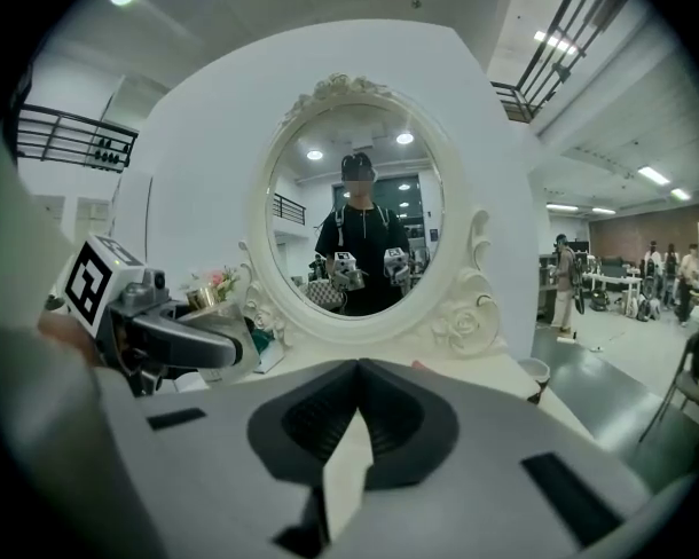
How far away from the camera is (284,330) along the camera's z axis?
0.45m

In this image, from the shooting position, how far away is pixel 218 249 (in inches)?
18.35

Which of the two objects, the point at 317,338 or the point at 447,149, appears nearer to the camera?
the point at 447,149

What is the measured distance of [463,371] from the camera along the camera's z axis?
29.6 centimetres

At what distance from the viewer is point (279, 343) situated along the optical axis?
1.404 feet

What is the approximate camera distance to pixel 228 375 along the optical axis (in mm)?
133

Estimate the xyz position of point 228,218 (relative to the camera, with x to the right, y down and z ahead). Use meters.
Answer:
(-0.367, -0.182, 0.448)

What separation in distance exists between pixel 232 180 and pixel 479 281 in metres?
0.71

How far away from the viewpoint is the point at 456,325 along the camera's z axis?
1.061ft

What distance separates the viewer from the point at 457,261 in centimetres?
30.8

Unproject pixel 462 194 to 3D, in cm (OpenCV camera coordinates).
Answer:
(22.8, -17.3, 28.9)

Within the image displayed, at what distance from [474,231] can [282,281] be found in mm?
468

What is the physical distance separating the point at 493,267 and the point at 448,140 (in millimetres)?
296

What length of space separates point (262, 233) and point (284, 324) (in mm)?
258

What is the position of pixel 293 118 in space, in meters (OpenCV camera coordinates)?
(-0.159, -0.444, 0.361)

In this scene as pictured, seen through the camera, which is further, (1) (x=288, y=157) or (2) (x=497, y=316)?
(1) (x=288, y=157)

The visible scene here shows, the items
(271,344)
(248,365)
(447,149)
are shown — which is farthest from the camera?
(271,344)

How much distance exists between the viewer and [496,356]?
308mm

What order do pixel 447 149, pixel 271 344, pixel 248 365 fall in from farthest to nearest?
pixel 271 344, pixel 447 149, pixel 248 365

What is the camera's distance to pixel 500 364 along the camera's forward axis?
0.28 m

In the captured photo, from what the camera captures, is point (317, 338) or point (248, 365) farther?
point (317, 338)

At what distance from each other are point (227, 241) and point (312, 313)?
13.41 inches

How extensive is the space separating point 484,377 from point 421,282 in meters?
0.24
